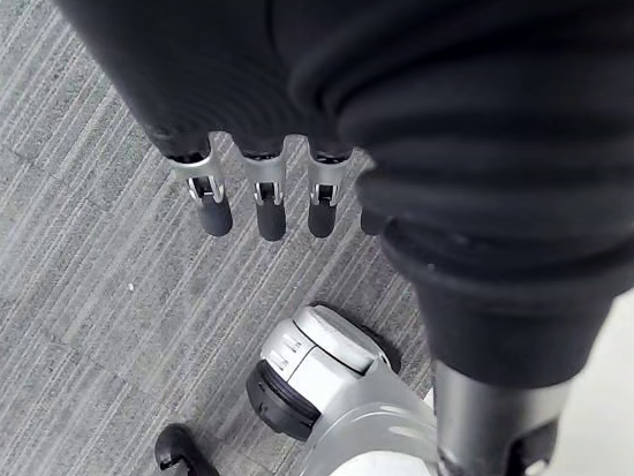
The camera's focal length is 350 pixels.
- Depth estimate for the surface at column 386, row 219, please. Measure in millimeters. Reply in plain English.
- The surface at column 386, row 219 sits 78 millimeters from the camera.
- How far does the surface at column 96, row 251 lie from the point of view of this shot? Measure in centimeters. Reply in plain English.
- The distance from the camera to the surface at column 96, row 251 is 58.0 centimeters.
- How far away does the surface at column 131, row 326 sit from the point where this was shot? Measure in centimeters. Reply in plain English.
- The range from the camera to the surface at column 131, row 326 is 57.1 centimeters.
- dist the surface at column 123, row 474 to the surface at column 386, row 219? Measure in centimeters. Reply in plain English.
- The actual distance between the surface at column 123, row 474 and the surface at column 386, row 219 is close to 70.0 centimeters.
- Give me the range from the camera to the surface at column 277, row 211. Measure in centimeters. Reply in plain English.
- From the lens, the surface at column 277, row 211 is about 19.5 centimeters away.
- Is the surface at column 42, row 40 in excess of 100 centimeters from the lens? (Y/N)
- N
